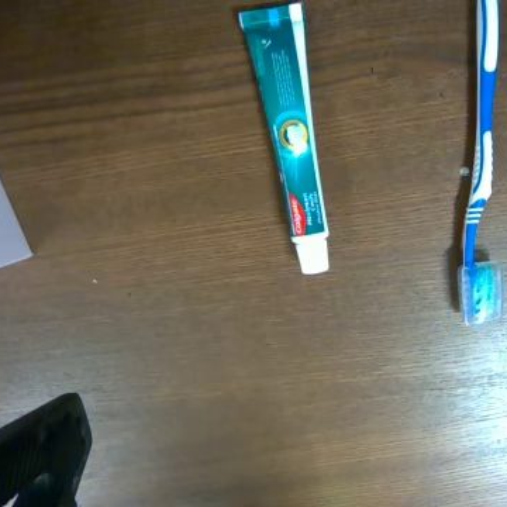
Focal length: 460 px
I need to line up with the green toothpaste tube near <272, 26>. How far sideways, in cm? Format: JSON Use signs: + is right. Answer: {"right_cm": -2.0}
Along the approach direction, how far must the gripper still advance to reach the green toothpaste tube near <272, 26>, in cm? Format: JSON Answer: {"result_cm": 20.1}
